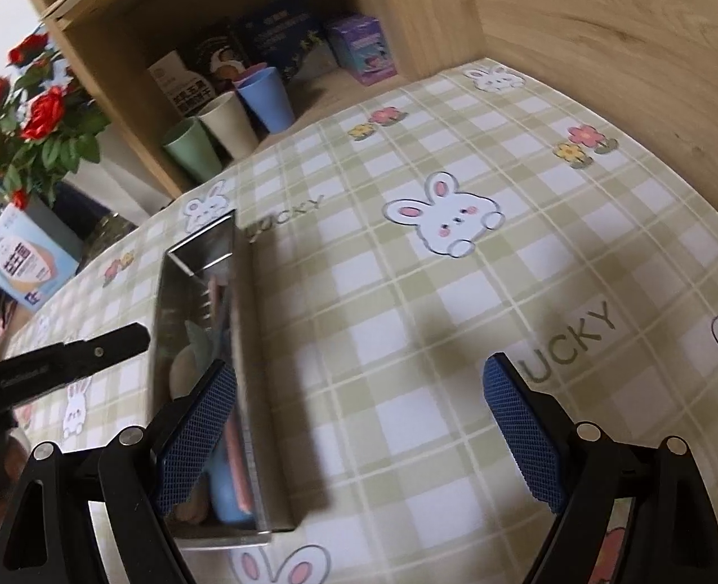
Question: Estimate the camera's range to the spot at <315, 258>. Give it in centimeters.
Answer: 29.7 centimeters

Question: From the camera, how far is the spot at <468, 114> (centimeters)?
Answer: 34.9 centimeters

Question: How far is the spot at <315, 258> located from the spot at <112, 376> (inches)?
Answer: 10.6 inches

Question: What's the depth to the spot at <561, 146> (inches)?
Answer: 10.7 inches

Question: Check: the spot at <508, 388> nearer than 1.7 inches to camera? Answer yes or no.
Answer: no

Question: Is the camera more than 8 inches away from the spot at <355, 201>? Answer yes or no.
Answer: yes

